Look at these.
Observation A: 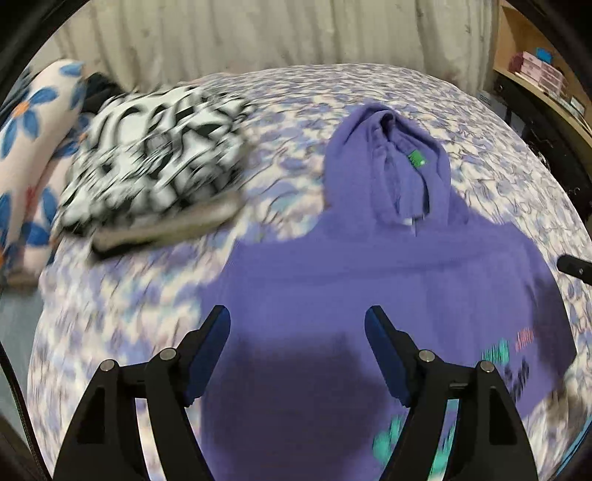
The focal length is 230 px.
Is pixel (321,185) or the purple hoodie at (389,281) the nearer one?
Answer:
the purple hoodie at (389,281)
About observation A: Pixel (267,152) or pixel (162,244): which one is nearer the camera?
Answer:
pixel (162,244)
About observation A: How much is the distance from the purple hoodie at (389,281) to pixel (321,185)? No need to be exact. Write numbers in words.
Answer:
one hundred eighty-two millimetres
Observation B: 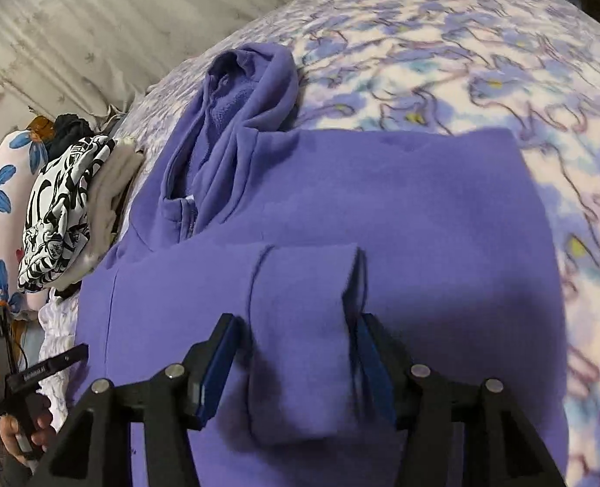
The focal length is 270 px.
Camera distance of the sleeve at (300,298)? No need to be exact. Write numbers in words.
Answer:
one hundred twenty-five millimetres
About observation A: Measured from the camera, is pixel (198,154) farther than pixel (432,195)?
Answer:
no
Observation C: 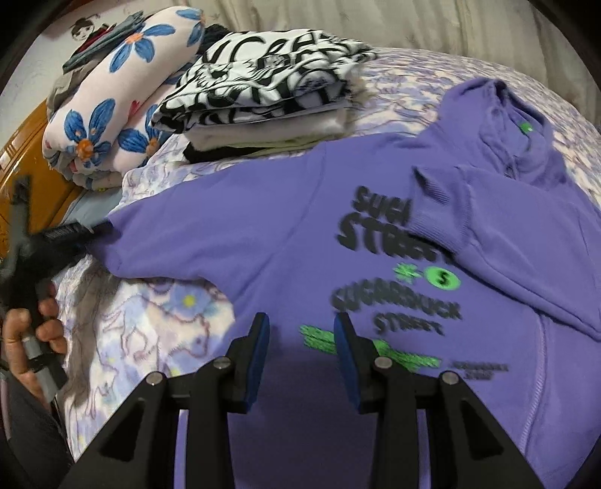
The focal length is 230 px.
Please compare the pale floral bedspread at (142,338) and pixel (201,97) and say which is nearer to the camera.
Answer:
the pale floral bedspread at (142,338)
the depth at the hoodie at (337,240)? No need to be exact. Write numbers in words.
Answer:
one hundred seventy-four millimetres
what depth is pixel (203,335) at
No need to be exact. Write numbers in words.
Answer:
one hundred seventy millimetres
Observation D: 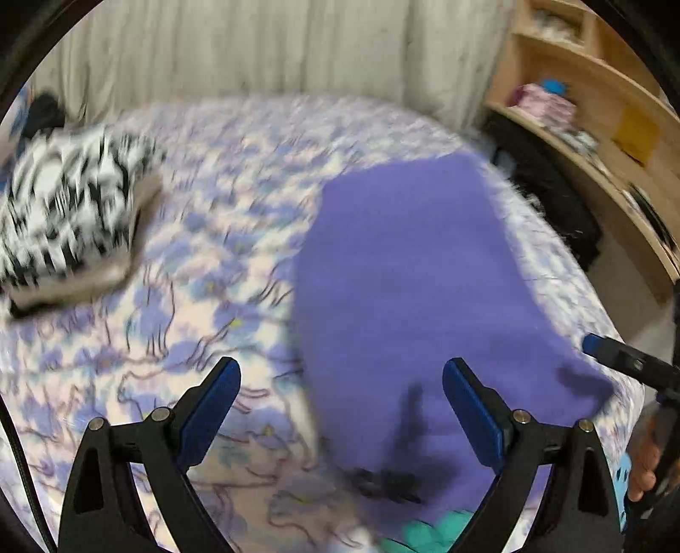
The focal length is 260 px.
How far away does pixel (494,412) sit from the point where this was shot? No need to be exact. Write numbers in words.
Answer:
sixty-nine millimetres
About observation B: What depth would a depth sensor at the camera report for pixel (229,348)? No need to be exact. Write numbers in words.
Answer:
ninety-nine millimetres
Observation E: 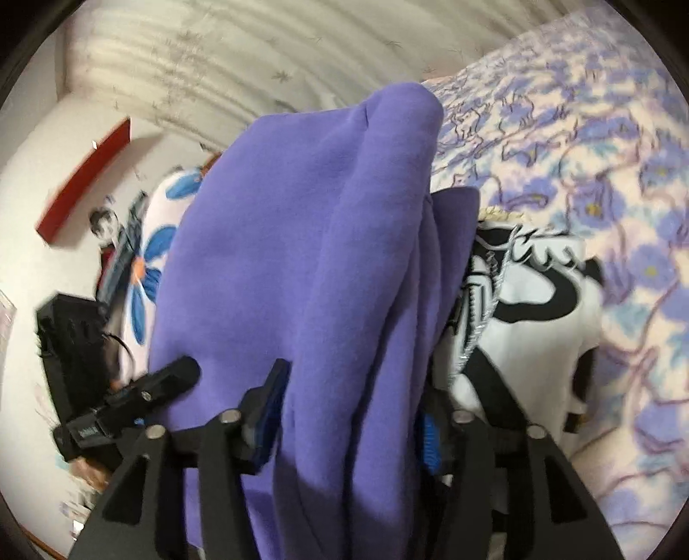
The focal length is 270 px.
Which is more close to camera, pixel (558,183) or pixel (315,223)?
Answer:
pixel (315,223)
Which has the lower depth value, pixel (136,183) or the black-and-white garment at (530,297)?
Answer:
the black-and-white garment at (530,297)
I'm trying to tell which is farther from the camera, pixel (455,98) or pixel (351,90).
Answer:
pixel (351,90)
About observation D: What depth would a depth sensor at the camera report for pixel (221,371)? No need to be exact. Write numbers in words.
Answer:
ninety-three millimetres
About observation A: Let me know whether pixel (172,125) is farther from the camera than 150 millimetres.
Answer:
yes
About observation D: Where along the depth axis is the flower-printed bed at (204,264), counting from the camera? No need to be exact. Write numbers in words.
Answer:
two hundred ninety-eight millimetres
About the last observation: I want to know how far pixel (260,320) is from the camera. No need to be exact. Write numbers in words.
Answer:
one hundred thirty-four millimetres
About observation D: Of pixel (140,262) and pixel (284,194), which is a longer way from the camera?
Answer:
pixel (284,194)
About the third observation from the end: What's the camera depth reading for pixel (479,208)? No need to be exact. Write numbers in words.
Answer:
one hundred forty-four millimetres
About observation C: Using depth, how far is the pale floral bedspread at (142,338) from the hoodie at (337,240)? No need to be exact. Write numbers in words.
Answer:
two hundred four millimetres
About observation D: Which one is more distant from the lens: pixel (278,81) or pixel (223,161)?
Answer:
pixel (278,81)
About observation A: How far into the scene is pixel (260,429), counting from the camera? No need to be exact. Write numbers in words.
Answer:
one hundred fifty-two millimetres
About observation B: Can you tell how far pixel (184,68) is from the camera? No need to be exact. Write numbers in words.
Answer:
seven hundred seventy-nine millimetres
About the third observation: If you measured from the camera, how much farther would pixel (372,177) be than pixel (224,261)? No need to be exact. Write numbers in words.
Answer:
thirty-one millimetres
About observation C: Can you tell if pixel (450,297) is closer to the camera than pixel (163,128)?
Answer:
yes
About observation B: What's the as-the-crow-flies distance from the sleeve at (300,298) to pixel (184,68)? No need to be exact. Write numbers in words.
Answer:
one thousand forty-five millimetres
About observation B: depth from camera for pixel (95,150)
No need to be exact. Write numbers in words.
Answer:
three hundred twenty-six millimetres
